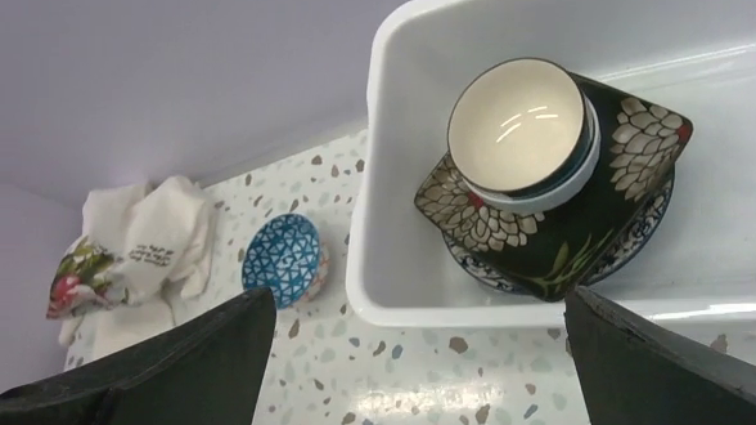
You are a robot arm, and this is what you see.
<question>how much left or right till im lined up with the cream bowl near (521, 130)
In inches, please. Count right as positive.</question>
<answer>3</answer>
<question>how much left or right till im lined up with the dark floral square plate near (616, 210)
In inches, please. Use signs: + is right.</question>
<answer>6</answer>
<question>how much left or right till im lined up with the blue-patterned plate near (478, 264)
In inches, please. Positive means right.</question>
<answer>2</answer>
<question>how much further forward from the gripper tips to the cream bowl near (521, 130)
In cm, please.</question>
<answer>23</answer>
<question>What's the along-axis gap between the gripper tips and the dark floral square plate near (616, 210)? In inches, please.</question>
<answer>8</answer>
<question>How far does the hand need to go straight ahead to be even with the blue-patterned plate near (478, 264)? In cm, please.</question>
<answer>20</answer>
